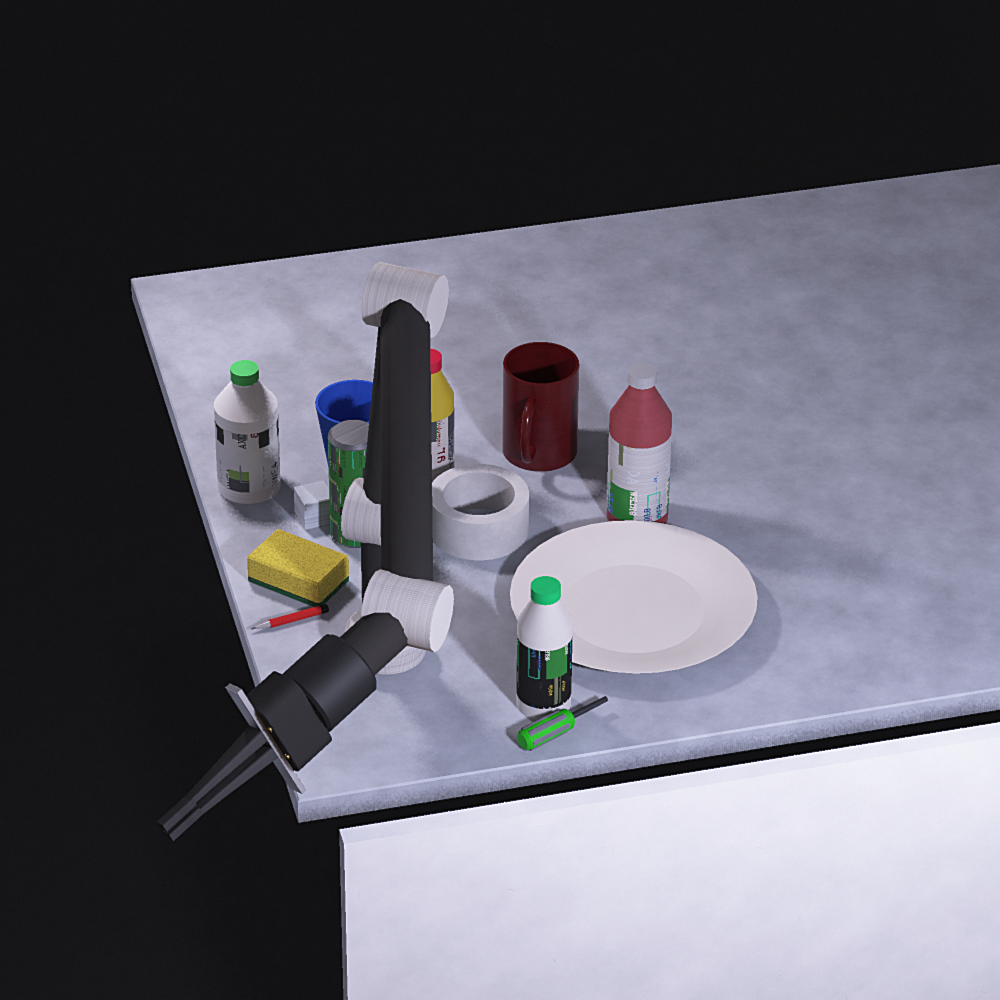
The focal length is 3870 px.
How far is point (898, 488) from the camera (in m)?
4.17
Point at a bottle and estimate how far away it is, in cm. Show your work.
Location: (639, 451)
Edges: (609, 442), (670, 443)
Apparent size = sqrt((670 - 609)^2 + (443 - 442)^2) = 61 px
Actual size: about 6.4 cm
Depth = focal length * actual size / apparent size = 3870 * 6.4 / 61 = 406.0 cm
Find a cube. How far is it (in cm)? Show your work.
Location: (312, 504)
Edges: (310, 483), (312, 528)
Apparent size = sqrt((312 - 310)^2 + (528 - 483)^2) = 45 px
Actual size: about 4.8 cm
Depth = focal length * actual size / apparent size = 3870 * 4.8 / 45 = 412.8 cm
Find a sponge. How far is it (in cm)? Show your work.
Location: (298, 568)
Edges: (253, 551), (343, 585)
Apparent size = sqrt((343 - 253)^2 + (585 - 551)^2) = 96 px
Actual size: about 10.0 cm
Depth = focal length * actual size / apparent size = 3870 * 10.0 / 96 = 403.1 cm
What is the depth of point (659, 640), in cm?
395.2
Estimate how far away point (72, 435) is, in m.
5.71
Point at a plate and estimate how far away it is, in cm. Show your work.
Location: (643, 594)
Edges: (510, 596), (756, 596)
Apparent size = 756 - 510 = 246 px
Actual size: about 25.3 cm
Depth = focal length * actual size / apparent size = 3870 * 25.3 / 246 = 398.0 cm
